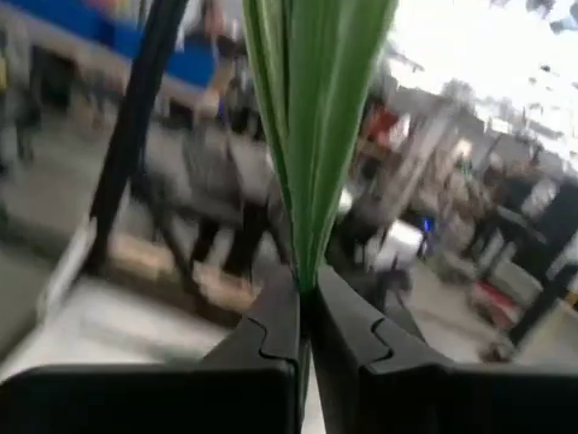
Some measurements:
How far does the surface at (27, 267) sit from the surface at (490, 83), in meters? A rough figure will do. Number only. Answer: 4.9
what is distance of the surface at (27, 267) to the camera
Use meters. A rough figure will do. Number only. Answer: 0.6
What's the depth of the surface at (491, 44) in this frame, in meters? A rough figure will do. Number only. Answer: 4.4
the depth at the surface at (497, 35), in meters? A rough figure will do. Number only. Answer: 4.4
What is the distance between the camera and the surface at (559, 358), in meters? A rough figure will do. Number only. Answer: 3.8
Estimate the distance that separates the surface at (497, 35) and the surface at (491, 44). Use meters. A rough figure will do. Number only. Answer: 0.1
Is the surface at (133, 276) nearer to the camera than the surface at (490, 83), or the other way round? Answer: surface at (133, 276)
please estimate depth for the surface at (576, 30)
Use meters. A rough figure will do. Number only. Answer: 4.1
